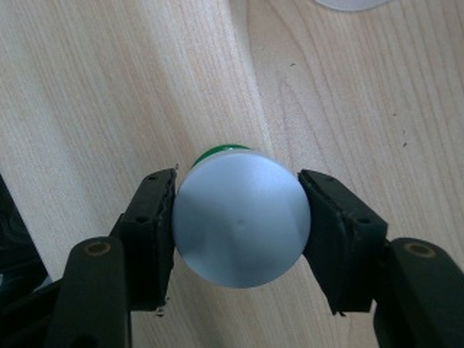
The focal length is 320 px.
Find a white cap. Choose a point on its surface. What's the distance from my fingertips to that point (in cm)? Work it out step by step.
Where the fingertips would meet: pixel (234, 192), depth: about 11.2 cm
White cap: pixel (241, 215), depth: about 8.5 cm
Ahead = object depth - fingertip depth = 8.5 - 11.2 = -2.7 cm
Right of the fingertips: about 0.0 cm
Down from the fingertips: about 0.5 cm
Straight-line distance = sqrt(ahead^2 + right^2 + down^2) = sqrt((-2.7)^2 + 0.0^2 + 0.5^2) = 2.7 cm
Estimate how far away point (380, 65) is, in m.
0.136
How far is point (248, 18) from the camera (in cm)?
13.3
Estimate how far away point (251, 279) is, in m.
0.088
